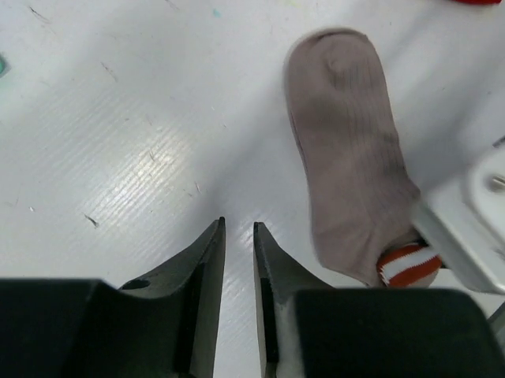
quick one: in the image, would the grey-brown ribbed fabric sock go down or up to get to the striped cuff?
Down.
For alignment with the gripper, which side of the frame should the grey-brown ribbed fabric sock be shifted toward?
Left.
Tell me if the striped cuff is on the right or left side of the gripper as shown in the photo.
Right.
